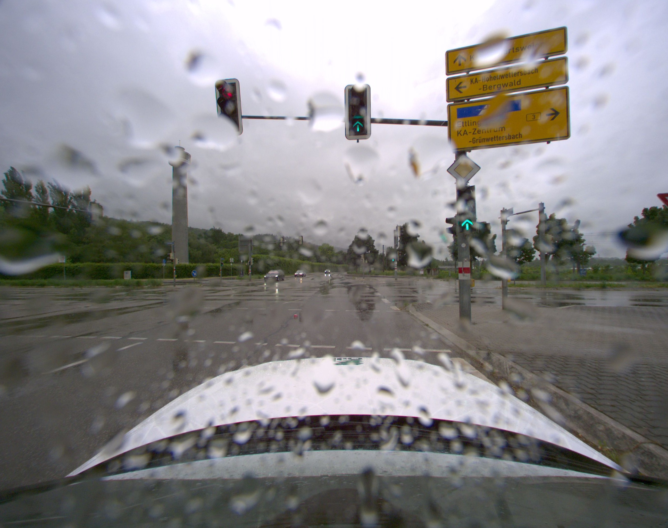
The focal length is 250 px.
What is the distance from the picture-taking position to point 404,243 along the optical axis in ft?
147

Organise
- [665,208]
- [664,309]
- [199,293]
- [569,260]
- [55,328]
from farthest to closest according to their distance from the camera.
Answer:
[569,260] > [199,293] > [664,309] > [55,328] > [665,208]

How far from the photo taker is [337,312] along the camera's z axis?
8.49 meters

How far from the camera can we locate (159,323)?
22.9 ft

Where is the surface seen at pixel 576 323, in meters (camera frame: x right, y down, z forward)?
(6.15, 1.55, 6.47)

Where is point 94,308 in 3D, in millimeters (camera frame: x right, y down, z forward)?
(-10335, 1922, 10587)

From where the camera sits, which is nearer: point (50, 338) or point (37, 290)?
point (50, 338)

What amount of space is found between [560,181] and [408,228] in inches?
1520

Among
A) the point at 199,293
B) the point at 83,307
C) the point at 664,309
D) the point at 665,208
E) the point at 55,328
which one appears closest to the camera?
the point at 665,208

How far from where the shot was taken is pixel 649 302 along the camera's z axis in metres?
10.2

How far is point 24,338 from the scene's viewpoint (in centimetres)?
581

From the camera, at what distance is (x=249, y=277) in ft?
132

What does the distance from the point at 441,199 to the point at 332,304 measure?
5.79 meters

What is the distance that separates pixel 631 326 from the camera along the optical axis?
6.05 m

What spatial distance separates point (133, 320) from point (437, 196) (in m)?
9.65

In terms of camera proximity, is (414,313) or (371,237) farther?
(371,237)

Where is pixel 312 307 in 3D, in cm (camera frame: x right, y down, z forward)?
(-98, 167, 934)

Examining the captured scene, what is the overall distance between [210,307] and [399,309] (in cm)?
735

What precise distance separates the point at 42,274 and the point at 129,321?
163 feet

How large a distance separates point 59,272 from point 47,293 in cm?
1835

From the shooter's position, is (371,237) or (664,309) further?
(371,237)

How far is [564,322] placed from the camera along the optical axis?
6.57m

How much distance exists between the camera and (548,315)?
292 inches
